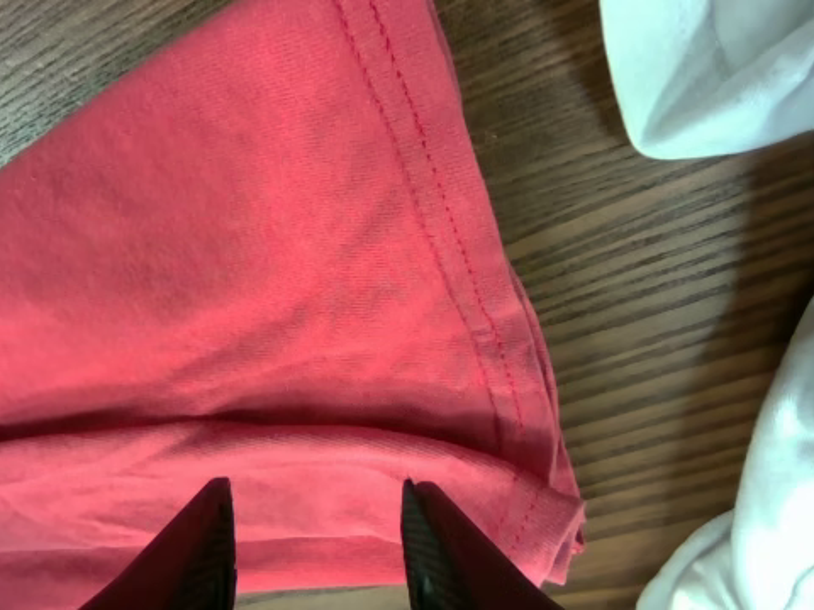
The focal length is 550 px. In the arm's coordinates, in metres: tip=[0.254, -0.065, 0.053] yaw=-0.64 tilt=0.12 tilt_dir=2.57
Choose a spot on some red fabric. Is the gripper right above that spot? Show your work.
Red fabric: pixel (209, 302)
Going straight down, the gripper lands at: (356, 343)
Offset right in the picture ~ -0.040 m
Offset up in the picture ~ 0.009 m
Picture right, in the arm's axes = (cos(yaw), sin(yaw)) = (cos(-0.64), sin(-0.64)) = (0.802, -0.597)
Picture up, in the arm's axes = (-sin(yaw), cos(yaw)) = (0.597, 0.802)
Move = offset right * picture right + offset up * picture up = -0.040 * (0.802, -0.597) + 0.009 * (0.597, 0.802) = (-0.027, 0.031) m
Target = tip + move = (0.254, -0.065) + (-0.027, 0.031) = (0.227, -0.034) m
Length of the move = sqrt((-0.027)**2 + 0.031**2) = 0.041 m
Lined up (within 0.02 m)? 0.041 >= 0.02, so no
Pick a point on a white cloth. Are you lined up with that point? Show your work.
White cloth: pixel (745, 73)
Going straight down, the gripper lands at: (356, 343)
Offset right in the picture ~ 0.074 m
Offset up in the picture ~ 0.068 m
Picture right, in the arm's axes = (cos(yaw), sin(yaw)) = (cos(-0.64), sin(-0.64)) = (0.802, -0.597)
Picture up, in the arm's axes = (-sin(yaw), cos(yaw)) = (0.597, 0.802)
Move = offset right * picture right + offset up * picture up = 0.074 * (0.802, -0.597) + 0.068 * (0.597, 0.802) = (0.100, 0.010) m
Target = tip + move = (0.254, -0.065) + (0.100, 0.010) = (0.354, -0.055) m
Length of the move = sqrt(0.100**2 + 0.010**2) = 0.100 m
Lined up (within 0.02 m)? 0.100 >= 0.02, so no
